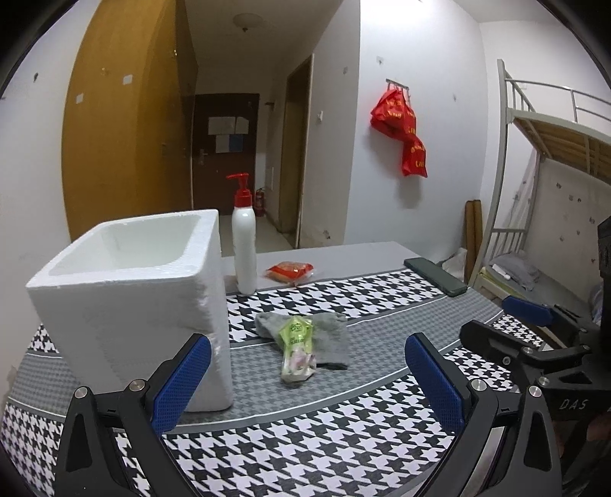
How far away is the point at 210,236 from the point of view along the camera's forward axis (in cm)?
18.9

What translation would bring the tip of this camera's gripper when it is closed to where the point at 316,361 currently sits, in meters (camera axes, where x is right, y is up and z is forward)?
(0.011, -0.080, 0.137)

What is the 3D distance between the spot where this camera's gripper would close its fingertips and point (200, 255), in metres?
0.087

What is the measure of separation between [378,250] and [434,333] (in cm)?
33.3

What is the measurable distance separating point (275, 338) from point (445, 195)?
196.4cm

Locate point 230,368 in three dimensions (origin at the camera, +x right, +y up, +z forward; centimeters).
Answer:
(-8.8, -11.7, 24.0)

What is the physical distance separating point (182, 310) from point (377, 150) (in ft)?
4.898

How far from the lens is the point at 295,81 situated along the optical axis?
209.9cm

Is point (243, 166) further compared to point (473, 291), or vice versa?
point (243, 166)

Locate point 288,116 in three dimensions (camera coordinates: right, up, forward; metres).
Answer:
(-0.218, 1.758, 2.355)

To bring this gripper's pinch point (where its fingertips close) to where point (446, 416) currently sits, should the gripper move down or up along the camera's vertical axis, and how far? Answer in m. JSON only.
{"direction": "down", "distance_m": 0.020}

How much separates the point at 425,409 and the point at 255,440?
18.4 centimetres

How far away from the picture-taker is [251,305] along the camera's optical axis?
37.0 centimetres

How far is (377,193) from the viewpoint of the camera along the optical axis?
1.453m

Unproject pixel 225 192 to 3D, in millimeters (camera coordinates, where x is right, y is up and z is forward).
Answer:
(-1328, 1195, 3523)

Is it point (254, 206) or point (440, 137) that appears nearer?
point (440, 137)

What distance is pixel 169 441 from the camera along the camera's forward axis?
150mm

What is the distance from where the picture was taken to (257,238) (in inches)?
109.25

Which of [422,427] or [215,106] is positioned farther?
[215,106]

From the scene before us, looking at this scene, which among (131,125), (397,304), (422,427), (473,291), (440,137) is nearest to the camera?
(422,427)

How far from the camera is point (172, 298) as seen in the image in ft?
0.426

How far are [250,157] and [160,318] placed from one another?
3819mm

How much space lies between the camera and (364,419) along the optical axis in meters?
0.200

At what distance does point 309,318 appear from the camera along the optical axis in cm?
31.7

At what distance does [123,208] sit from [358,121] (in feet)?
4.838

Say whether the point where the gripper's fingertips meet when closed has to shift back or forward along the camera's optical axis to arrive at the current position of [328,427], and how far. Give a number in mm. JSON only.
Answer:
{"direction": "forward", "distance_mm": 62}

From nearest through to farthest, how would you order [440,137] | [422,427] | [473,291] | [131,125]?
[422,427], [473,291], [131,125], [440,137]
